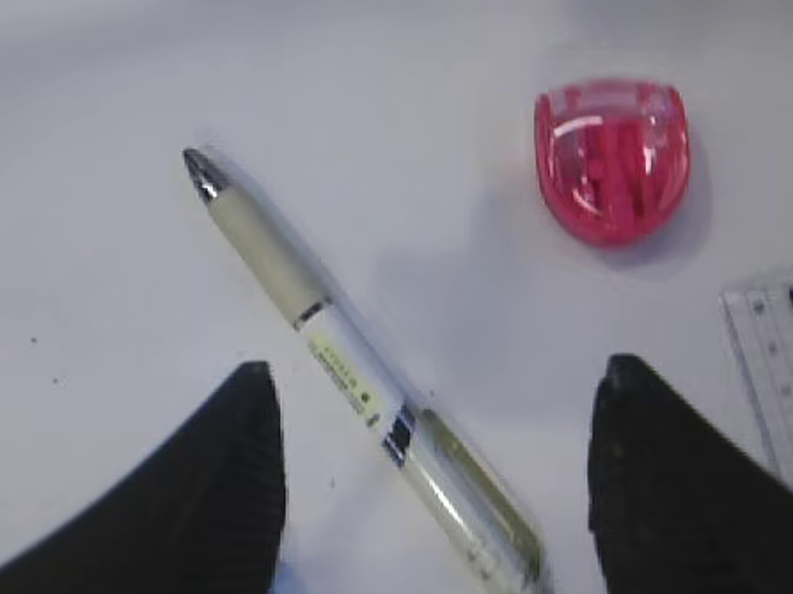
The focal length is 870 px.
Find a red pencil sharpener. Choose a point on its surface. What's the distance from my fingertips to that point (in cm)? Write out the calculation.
Where the fingertips would meet: pixel (429, 383), depth ≈ 12.1 cm
Red pencil sharpener: pixel (614, 149), depth ≈ 21.6 cm
Forward = object depth - fingertip depth = 21.6 - 12.1 = 9.5 cm
Right of the fingertips ≈ 4.5 cm
Down from the fingertips ≈ -3.8 cm
Distance = sqrt(forward^2 + right^2 + down^2) = sqrt(9.5^2 + 4.5^2 + (-3.8)^2) = 11.2 cm
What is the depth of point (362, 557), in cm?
21.3
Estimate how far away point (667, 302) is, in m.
0.223
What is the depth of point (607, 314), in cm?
22.3
